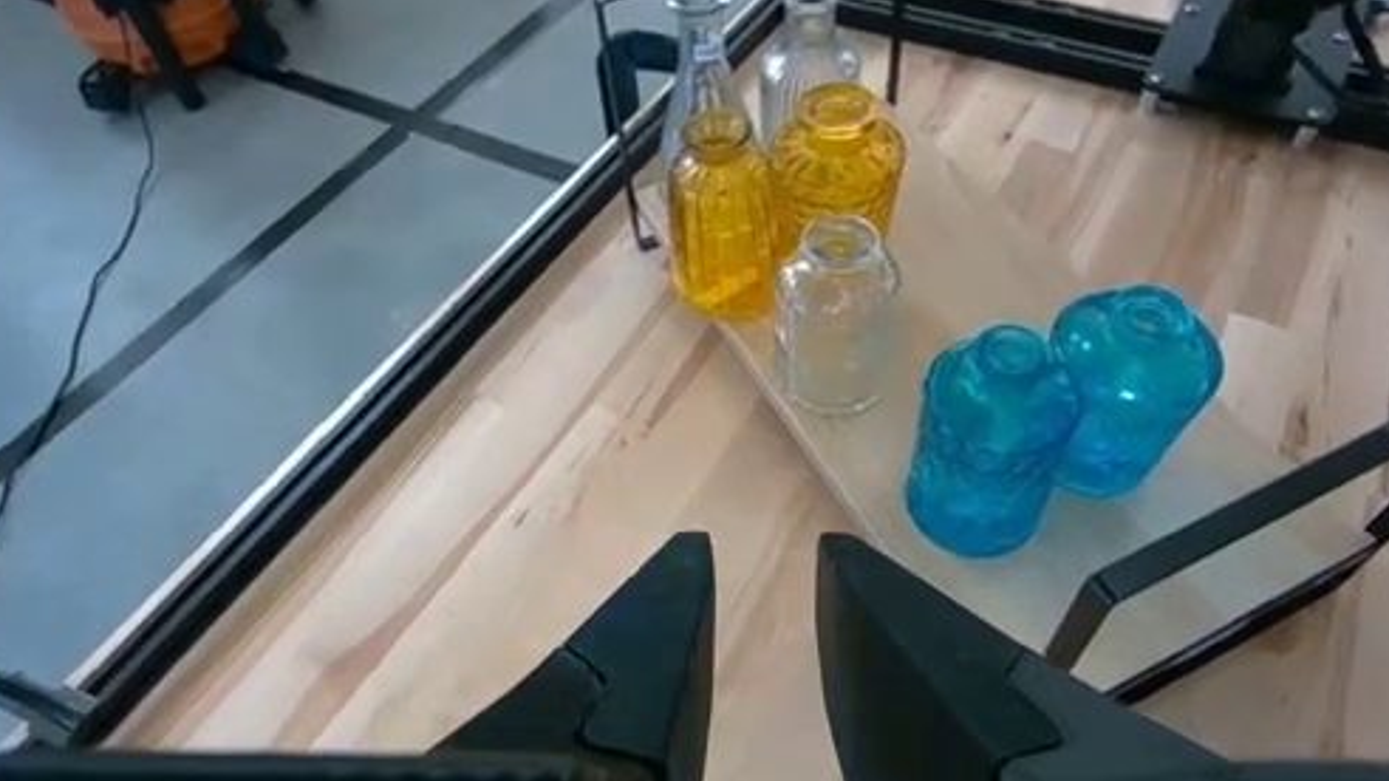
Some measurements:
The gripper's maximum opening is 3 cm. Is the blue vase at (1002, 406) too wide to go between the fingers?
Yes
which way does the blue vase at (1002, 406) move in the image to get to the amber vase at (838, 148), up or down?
up
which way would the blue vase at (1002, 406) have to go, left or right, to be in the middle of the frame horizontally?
left
